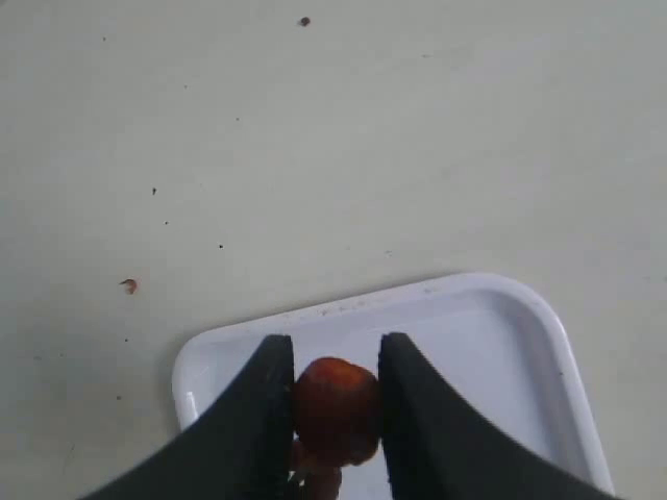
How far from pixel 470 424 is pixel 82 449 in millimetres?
317

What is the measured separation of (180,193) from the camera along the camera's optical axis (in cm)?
28.2

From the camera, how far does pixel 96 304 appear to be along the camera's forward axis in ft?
1.023

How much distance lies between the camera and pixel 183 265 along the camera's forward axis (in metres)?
0.283

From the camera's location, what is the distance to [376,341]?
9.23 inches

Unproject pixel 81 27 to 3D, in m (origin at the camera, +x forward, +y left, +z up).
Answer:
(0.313, 0.151, 0.122)

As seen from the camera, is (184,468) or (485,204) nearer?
(184,468)

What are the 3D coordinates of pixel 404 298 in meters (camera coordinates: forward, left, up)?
(0.222, -0.032, -0.030)

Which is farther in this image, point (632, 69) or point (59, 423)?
point (59, 423)

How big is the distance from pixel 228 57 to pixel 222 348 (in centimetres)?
15.1

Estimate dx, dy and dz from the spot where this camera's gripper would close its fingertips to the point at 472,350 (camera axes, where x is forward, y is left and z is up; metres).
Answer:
(0.097, -0.058, -0.017)

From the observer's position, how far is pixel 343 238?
0.242 meters

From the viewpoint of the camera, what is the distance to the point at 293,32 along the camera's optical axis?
0.822ft

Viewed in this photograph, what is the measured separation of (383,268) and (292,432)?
0.425 feet

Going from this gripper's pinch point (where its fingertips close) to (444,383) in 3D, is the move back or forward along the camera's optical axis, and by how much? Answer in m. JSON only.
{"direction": "back", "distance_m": 0.028}

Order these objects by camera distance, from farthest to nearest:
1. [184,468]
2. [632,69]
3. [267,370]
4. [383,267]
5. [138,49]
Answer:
[138,49] → [383,267] → [632,69] → [267,370] → [184,468]

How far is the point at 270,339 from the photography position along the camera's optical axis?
0.114 metres

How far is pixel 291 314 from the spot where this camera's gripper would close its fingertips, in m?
0.129

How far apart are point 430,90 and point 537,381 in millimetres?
128

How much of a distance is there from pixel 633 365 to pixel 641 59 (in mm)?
113

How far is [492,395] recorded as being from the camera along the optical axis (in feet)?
0.702

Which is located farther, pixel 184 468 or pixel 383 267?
pixel 383 267

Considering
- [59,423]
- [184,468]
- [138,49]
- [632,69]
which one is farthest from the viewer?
[59,423]

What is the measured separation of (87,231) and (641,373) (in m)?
0.295

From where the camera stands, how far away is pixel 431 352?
0.224 metres

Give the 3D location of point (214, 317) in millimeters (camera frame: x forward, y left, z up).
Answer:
(275, 63, -47)

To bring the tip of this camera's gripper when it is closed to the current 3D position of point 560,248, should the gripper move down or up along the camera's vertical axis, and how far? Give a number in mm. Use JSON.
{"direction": "up", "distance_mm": 26}
